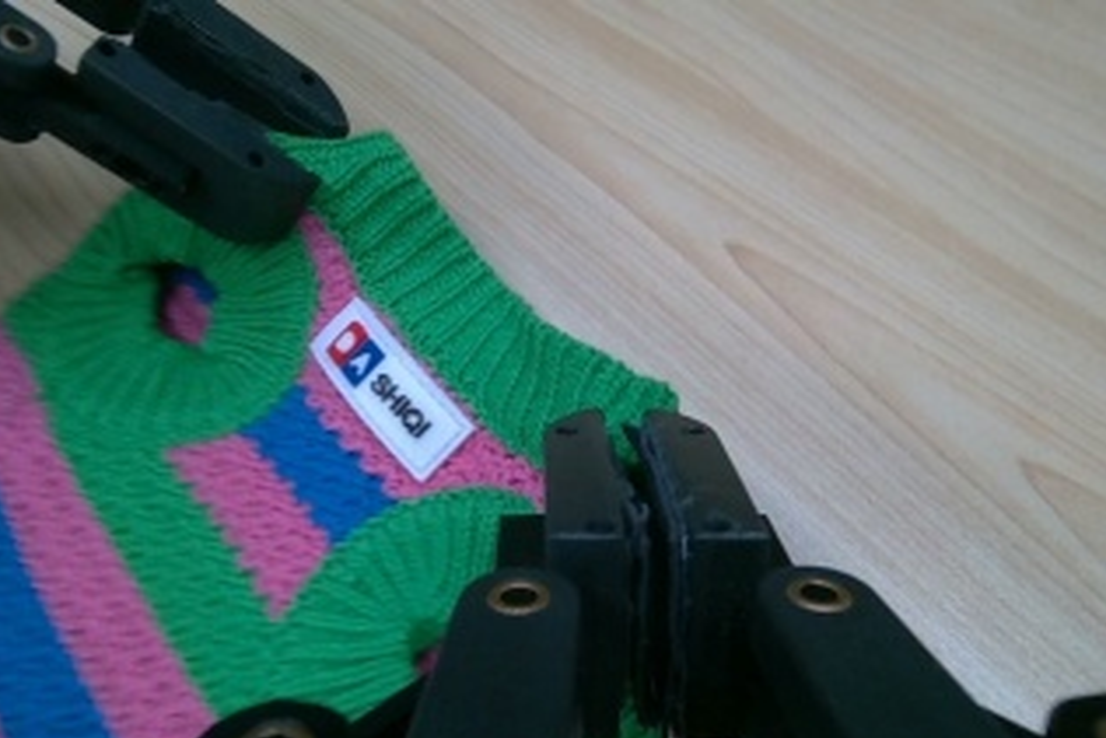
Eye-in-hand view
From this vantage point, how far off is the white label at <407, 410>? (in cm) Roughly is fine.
13 centimeters.
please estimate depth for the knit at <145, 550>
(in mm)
124 millimeters.
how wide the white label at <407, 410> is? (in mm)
13 millimeters.
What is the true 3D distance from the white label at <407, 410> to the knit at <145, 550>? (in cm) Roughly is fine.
5 centimeters.
